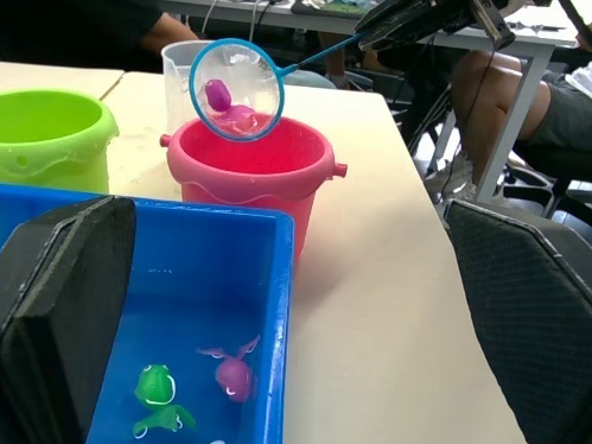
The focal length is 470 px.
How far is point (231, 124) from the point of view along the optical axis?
12.64 inches

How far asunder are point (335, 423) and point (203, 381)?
0.07 meters

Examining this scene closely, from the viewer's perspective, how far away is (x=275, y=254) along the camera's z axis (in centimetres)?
23.2

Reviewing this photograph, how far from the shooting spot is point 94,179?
0.32 meters

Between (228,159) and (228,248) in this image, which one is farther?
(228,159)

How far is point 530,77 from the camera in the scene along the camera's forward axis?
1.17 meters

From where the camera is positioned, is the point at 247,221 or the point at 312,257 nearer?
the point at 247,221

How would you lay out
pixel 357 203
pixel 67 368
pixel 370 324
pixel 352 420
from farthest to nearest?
1. pixel 357 203
2. pixel 370 324
3. pixel 352 420
4. pixel 67 368

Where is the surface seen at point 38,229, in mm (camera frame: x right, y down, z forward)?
(-39, 1, 68)

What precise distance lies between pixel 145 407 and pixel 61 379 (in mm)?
173

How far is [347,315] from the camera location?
1.010 feet

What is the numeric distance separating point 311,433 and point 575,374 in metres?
0.19

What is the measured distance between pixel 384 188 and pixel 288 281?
0.26 m

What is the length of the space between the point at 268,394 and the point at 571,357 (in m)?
0.12

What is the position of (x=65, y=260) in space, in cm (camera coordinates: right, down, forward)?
(-3.2, 0.5, 6.2)

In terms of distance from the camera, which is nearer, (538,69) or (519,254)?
(519,254)

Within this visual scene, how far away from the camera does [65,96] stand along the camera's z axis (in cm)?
34.9

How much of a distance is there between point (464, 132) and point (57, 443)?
1.53 metres

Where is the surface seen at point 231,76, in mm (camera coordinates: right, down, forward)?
(-45, -100, 321)

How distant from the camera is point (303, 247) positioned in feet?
1.19

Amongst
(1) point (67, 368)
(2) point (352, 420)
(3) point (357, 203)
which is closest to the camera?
(1) point (67, 368)

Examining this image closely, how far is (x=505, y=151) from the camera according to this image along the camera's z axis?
1.29 m

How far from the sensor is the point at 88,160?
305 millimetres
